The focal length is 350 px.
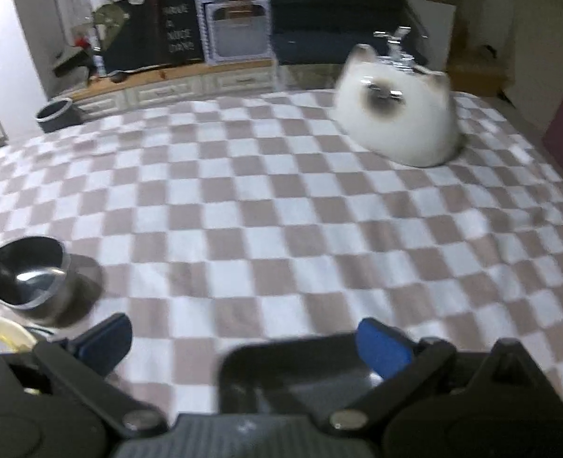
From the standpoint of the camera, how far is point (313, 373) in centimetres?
25.7

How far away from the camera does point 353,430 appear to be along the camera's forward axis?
5.3 cm

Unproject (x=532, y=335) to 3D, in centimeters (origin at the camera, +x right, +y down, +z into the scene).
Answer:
(25.2, 10.1, 26.8)

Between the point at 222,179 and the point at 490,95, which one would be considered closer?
the point at 222,179

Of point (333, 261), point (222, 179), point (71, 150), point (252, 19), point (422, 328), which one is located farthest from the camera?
point (252, 19)

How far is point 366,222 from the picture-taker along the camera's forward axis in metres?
0.37

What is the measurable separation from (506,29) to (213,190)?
117.83 inches

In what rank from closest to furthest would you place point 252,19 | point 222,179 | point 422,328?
point 422,328, point 222,179, point 252,19

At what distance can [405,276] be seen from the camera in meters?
0.32

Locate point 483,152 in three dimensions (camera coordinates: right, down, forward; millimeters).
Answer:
(309, -117, 459)

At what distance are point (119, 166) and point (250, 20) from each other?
1640mm

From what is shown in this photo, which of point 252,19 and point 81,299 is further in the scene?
point 252,19

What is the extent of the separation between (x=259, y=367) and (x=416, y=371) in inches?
8.16

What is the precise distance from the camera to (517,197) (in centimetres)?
39.6

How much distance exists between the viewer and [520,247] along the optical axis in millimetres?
340

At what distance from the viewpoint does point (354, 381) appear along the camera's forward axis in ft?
0.83

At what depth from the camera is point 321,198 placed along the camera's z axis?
39.1 centimetres

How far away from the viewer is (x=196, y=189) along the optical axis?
40.0cm

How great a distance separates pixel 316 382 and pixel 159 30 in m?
2.02

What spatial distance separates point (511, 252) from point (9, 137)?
261.1 centimetres

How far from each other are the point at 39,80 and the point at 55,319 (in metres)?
2.04

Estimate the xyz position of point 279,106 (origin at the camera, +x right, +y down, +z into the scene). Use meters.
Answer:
(0.000, -0.189, 0.522)

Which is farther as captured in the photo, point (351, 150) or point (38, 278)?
point (351, 150)
